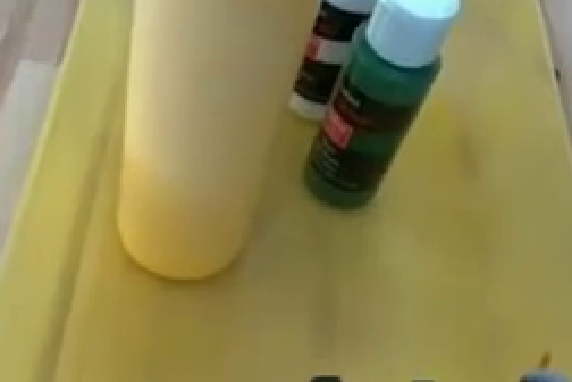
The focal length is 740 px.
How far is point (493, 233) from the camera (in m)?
0.336
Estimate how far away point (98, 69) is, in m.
0.284
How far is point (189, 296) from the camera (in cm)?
27.8
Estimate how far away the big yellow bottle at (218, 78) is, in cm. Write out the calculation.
Physical size: about 4.7 cm
Edges: (129, 71), (291, 85)
Apparent size = sqrt((291 - 129)^2 + (85 - 71)^2) = 163 px
Distance = focal length * physical size / apparent size = 740 * 4.7 / 163 = 21.3 cm
